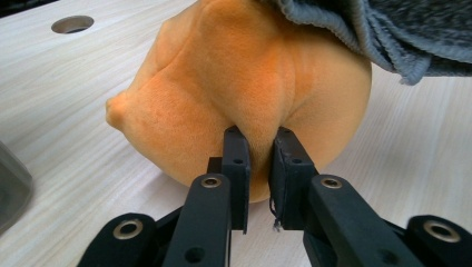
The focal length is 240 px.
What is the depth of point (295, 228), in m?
0.081
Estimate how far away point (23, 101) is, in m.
0.214
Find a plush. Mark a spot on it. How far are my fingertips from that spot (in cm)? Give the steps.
Where the fingertips would meet: at (256, 149), depth ≈ 11.4 cm
Plush: at (242, 69), depth ≈ 10.5 cm
Ahead = object depth − fingertip depth = 10.5 − 11.4 = -0.9 cm
Right of the fingertips ≈ -0.7 cm
Down from the fingertips ≈ -3.5 cm
Total distance = √(ahead² + right² + down²) = √((-0.9)² + (-0.7)² + (-3.5)²) = 3.7 cm
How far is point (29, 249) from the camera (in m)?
0.136
